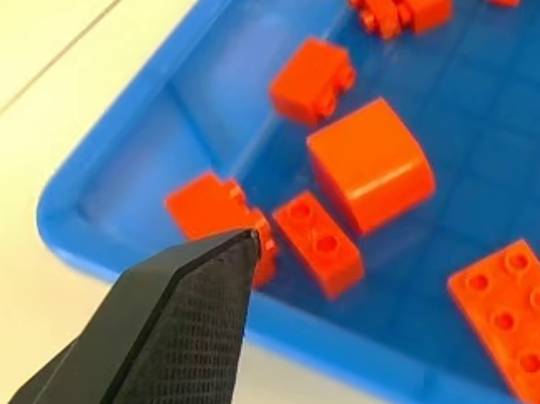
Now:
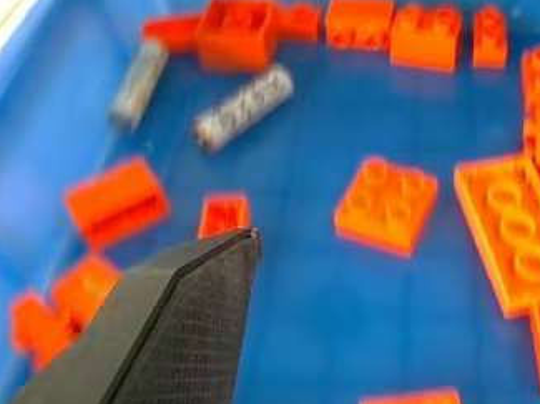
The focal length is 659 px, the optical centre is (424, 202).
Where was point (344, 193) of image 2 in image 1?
out of view
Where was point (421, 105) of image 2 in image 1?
out of view
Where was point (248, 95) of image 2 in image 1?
out of view
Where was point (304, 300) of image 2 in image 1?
out of view
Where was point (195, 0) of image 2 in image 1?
out of view
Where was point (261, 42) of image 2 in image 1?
out of view
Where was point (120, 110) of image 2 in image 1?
out of view
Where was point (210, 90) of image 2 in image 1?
out of view
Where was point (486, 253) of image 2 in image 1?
out of view
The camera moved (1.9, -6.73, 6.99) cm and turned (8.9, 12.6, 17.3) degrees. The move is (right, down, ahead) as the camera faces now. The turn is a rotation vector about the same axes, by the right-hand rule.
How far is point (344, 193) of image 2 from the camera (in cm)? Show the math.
Match in image 1: out of view, so can't triangulate
Depth by eye ≈ 25.7 cm
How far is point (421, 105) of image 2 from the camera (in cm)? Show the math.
Match in image 1: out of view, so can't triangulate
Depth by eye ≈ 28.8 cm
